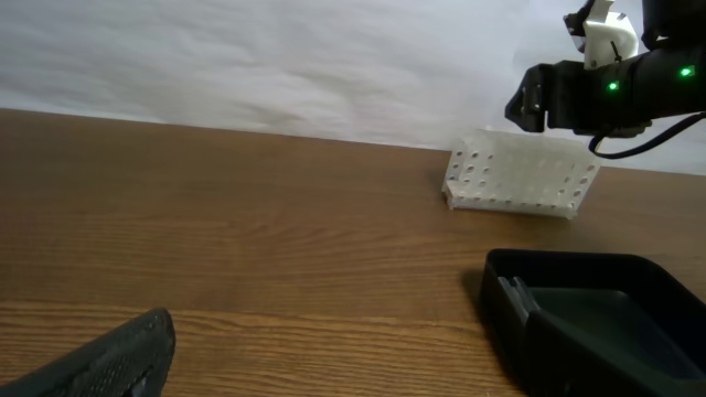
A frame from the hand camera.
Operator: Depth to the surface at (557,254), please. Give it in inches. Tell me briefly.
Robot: In this image, the depth of the surface at (557,254) is roughly 13.5 inches.
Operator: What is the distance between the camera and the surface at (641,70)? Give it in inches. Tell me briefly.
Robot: The surface at (641,70) appears at a camera distance of 11.4 inches.
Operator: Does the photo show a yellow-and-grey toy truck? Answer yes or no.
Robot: No
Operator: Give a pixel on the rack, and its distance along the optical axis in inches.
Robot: (520,178), 18.3 inches
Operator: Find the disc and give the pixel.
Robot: I can't tell, because I don't see any disc.
